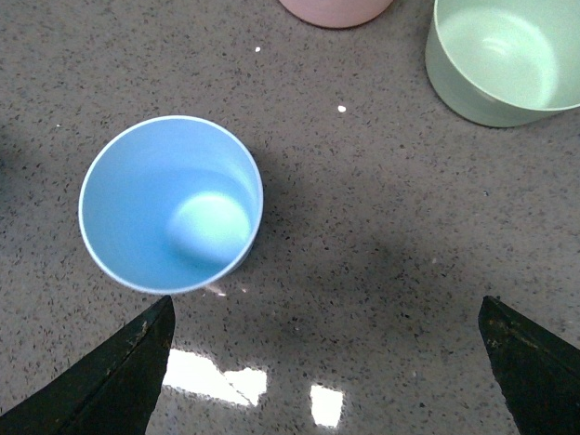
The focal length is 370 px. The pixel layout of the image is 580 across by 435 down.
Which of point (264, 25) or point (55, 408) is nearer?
point (55, 408)

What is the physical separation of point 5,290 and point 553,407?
26.9 cm

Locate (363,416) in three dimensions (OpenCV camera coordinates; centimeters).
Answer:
(4.3, 11.6, 21.1)

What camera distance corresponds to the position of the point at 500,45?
0.27 metres

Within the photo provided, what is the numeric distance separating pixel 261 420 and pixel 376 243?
126 mm

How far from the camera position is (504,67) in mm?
264

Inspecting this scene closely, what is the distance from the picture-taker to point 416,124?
255mm

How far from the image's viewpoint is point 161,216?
0.721 feet

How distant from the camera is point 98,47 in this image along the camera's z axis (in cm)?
26.0

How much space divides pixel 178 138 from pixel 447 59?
164 mm

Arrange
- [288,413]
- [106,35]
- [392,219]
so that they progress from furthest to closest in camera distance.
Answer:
[106,35] → [392,219] → [288,413]

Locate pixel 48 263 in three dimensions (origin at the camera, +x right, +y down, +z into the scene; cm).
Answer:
(-14.8, 2.8, 22.5)

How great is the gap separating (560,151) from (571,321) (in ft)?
0.38

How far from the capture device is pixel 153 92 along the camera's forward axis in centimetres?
25.4

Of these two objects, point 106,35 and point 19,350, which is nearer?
point 19,350

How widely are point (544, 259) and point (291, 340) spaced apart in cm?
17.1

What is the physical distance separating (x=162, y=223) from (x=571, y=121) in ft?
0.94

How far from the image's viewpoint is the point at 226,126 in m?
0.25

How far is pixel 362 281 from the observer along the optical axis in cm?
22.9

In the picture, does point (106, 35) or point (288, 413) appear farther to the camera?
point (106, 35)

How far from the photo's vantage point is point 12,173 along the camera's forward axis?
23.8 centimetres

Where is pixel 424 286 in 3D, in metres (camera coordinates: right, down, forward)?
(0.084, 0.043, 0.230)

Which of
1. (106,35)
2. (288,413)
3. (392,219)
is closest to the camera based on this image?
(288,413)
